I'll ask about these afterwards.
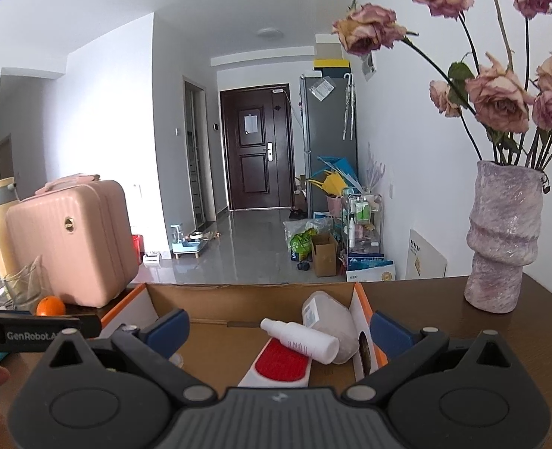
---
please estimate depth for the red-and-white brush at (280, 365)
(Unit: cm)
24 cm
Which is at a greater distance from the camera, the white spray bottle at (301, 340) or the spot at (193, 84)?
The spot at (193, 84)
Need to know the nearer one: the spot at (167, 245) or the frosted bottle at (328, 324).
The frosted bottle at (328, 324)
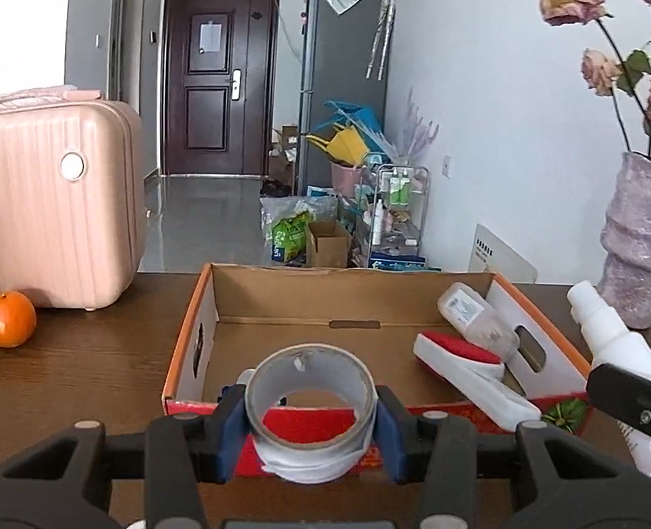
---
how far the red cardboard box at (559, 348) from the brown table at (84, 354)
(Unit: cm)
46 cm
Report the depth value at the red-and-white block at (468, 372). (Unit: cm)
30 cm
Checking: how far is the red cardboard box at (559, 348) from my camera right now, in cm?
37 cm
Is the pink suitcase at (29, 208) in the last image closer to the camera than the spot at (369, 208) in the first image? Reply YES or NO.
YES
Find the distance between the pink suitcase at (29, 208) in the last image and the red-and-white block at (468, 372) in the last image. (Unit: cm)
45 cm
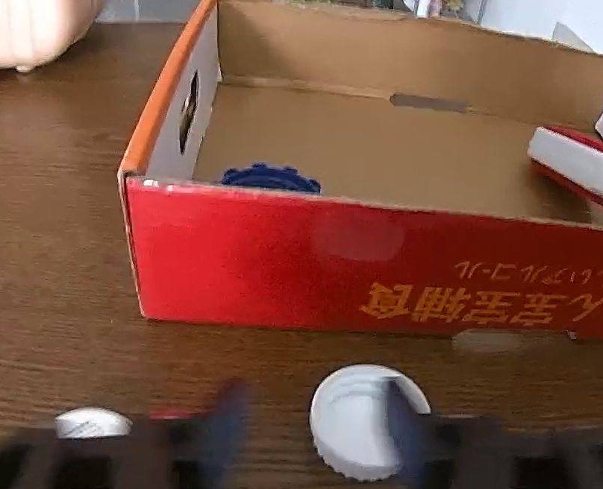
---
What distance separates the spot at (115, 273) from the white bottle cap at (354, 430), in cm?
13 cm
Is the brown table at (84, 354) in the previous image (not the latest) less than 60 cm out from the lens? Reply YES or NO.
YES
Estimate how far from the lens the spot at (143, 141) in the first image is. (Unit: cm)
249 cm
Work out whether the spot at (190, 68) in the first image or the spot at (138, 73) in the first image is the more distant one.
The spot at (190, 68) in the first image
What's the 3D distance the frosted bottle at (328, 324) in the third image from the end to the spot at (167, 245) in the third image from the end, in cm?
276 cm
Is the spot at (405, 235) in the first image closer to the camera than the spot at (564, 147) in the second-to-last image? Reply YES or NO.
NO
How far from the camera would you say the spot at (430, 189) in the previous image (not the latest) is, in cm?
206 cm
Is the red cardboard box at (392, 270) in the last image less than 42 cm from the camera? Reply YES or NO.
YES
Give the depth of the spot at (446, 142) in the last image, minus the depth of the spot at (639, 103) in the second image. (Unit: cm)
-7 cm
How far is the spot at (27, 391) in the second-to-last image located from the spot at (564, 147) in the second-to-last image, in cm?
123 cm
